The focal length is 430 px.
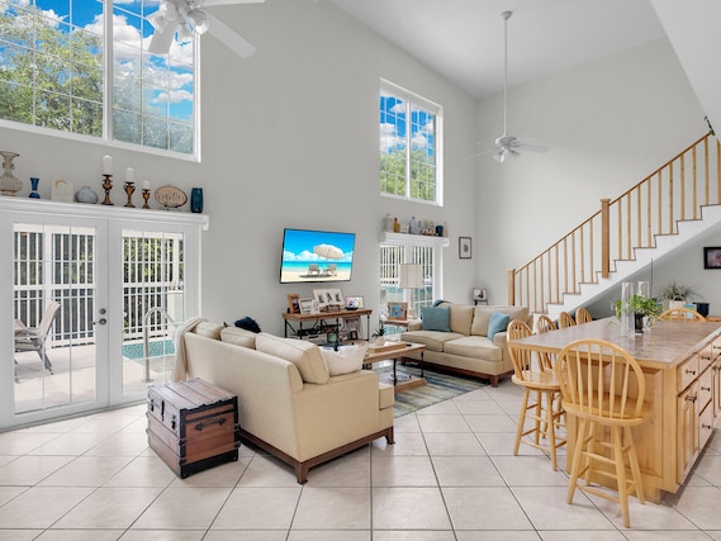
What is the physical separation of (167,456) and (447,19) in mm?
6579

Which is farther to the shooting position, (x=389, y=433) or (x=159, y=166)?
(x=159, y=166)

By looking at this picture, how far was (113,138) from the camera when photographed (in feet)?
14.5

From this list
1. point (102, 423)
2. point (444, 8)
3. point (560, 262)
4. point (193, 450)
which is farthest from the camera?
point (560, 262)

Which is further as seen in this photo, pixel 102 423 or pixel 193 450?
pixel 102 423

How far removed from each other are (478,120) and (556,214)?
8.87 feet

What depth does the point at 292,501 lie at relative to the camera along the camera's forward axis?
270cm

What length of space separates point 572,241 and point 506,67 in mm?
3380

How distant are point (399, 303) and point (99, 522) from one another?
4.92 m

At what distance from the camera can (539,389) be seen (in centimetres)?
304

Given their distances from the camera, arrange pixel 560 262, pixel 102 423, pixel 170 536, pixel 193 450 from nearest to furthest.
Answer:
pixel 170 536, pixel 193 450, pixel 102 423, pixel 560 262

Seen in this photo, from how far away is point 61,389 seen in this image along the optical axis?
4.13 meters

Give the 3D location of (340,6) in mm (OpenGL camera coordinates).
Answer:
(-298, 3893, -6332)

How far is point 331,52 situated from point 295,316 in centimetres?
389

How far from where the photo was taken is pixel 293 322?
19.3ft

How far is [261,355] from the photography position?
10.5 ft

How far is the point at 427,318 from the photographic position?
21.5 ft

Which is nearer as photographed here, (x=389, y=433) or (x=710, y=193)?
(x=389, y=433)

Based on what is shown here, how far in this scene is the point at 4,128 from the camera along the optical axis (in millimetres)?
3764

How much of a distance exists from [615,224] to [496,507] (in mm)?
6150

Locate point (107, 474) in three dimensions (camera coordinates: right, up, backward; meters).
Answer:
(-1.79, -1.44, -3.05)

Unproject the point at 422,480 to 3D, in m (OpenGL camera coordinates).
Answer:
(0.43, -1.44, -2.93)

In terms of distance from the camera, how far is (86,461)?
3239 millimetres
